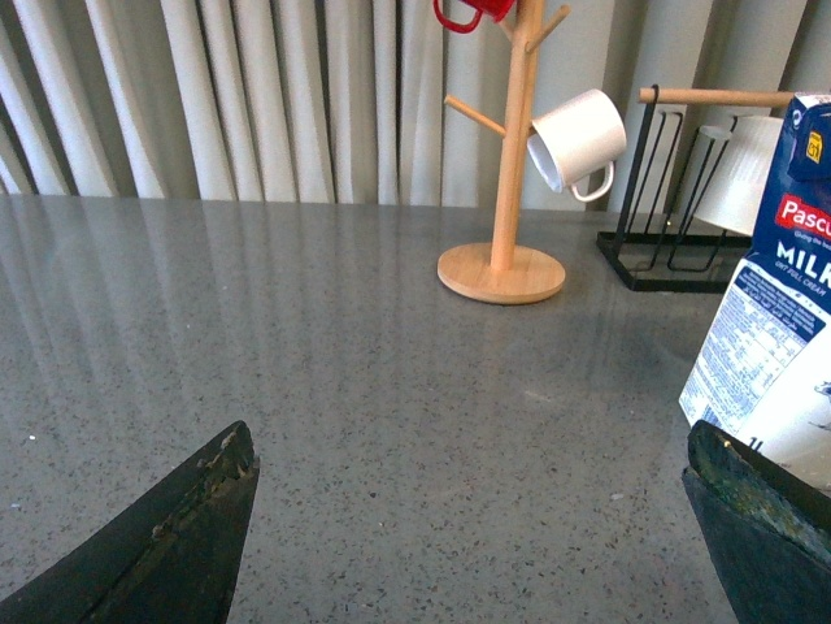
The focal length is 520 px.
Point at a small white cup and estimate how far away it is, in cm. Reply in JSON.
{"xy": [578, 139], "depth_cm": 43.7}
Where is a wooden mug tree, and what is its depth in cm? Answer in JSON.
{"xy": [497, 272], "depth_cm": 50.9}
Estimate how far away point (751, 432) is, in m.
0.273
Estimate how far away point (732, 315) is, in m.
0.298
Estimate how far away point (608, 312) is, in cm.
47.4
